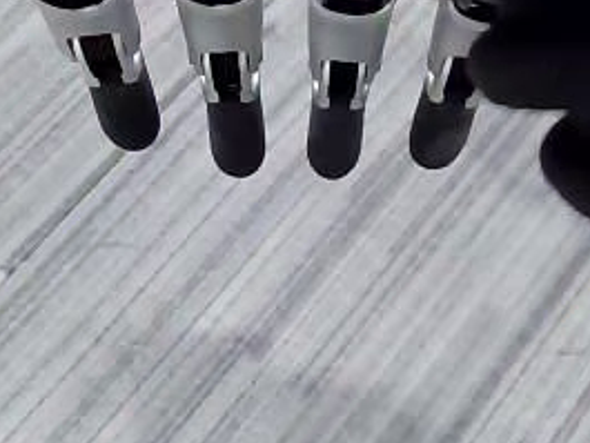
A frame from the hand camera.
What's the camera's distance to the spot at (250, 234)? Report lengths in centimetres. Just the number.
64
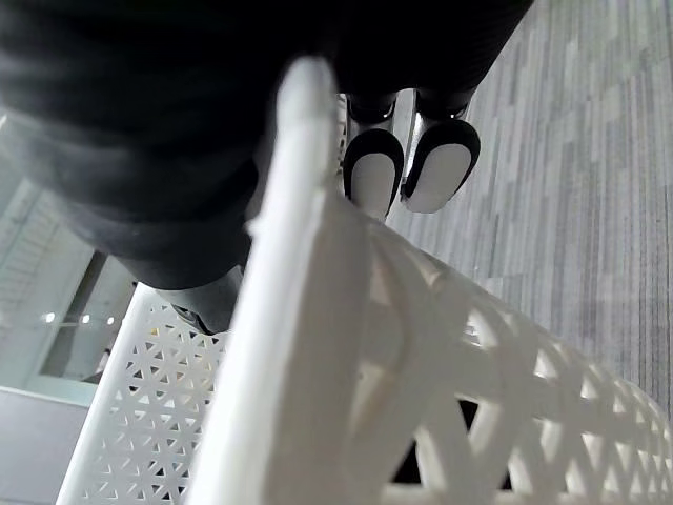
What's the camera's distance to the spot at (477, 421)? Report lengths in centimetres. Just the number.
6
